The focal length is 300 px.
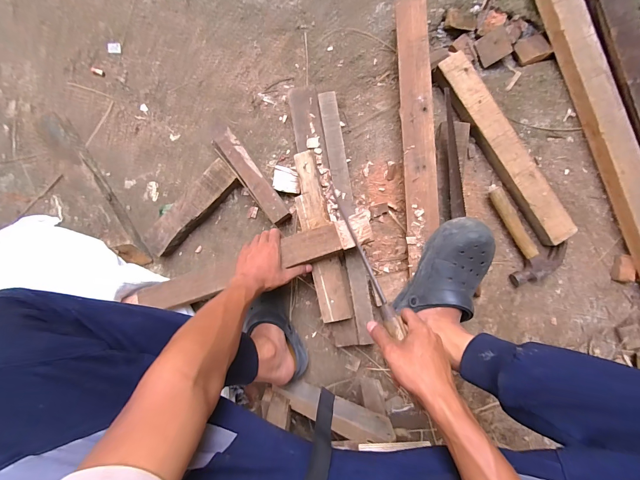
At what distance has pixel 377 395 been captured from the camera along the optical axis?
0.639 m

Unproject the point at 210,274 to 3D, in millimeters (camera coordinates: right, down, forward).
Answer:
(-224, 70, 625)

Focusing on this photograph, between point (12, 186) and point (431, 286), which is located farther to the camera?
point (12, 186)

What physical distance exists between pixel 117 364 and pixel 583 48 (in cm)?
93.6

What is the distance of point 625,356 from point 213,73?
3.720 feet

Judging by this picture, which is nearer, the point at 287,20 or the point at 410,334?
the point at 410,334

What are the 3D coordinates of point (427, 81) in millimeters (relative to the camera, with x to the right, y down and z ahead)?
(211, -314, 602)

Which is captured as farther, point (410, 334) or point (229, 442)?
point (410, 334)

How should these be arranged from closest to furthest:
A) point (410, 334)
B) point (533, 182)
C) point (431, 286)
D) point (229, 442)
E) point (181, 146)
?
point (229, 442) → point (410, 334) → point (431, 286) → point (533, 182) → point (181, 146)

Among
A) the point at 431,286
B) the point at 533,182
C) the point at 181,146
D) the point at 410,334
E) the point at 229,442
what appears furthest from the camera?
the point at 181,146

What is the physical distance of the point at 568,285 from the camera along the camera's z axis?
68.0 centimetres

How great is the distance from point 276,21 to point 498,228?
678 mm

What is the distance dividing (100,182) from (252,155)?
0.351m

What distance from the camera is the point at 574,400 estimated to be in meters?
0.347

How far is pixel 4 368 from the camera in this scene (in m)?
0.245

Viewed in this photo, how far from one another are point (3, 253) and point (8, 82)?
0.419 meters

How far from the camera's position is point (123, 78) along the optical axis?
71.5cm

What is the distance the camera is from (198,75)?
2.297ft

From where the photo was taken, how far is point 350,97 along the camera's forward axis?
0.688m

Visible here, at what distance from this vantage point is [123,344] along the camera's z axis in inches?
12.72

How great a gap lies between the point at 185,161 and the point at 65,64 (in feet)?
1.215

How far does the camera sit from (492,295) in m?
0.688

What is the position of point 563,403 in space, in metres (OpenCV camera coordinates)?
(0.283, 0.190, 0.354)
